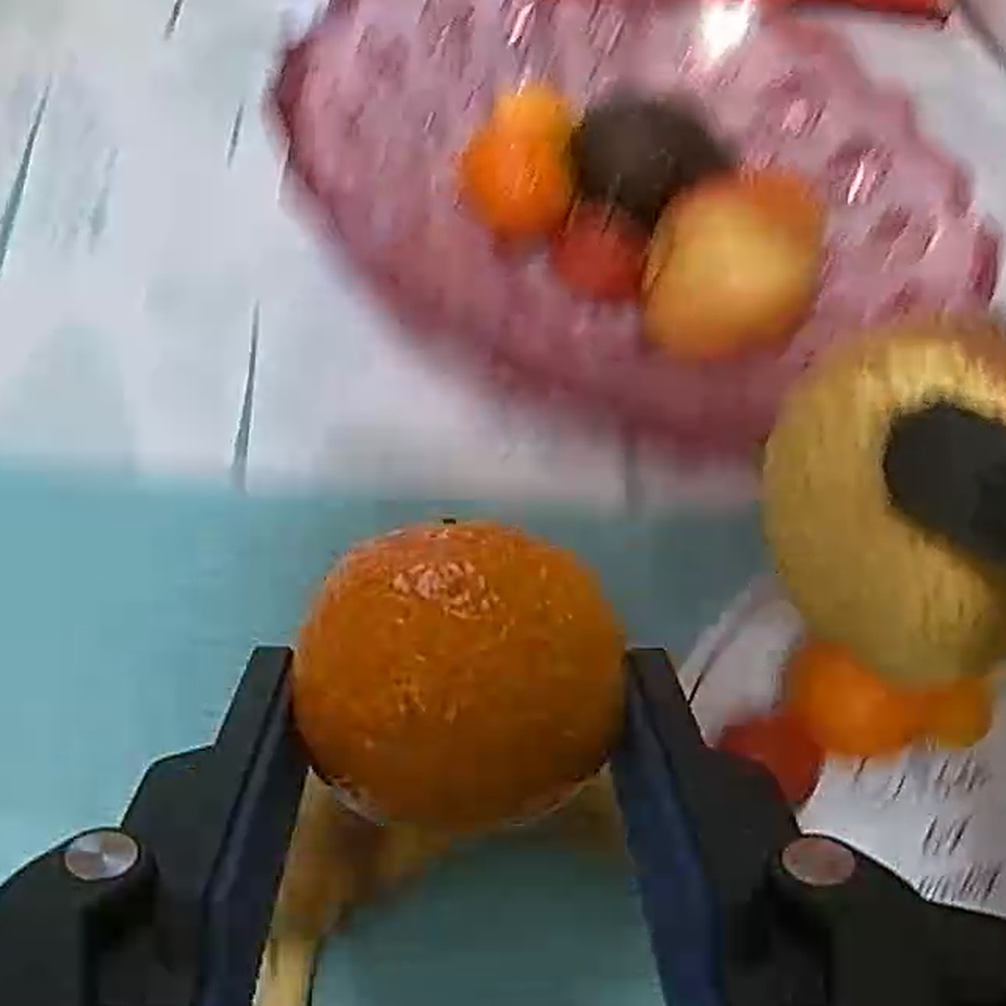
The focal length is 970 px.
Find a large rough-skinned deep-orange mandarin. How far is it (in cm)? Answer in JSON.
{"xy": [453, 655], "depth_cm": 10.4}
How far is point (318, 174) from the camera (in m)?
0.281
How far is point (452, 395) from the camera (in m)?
0.326
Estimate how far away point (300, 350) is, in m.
0.325
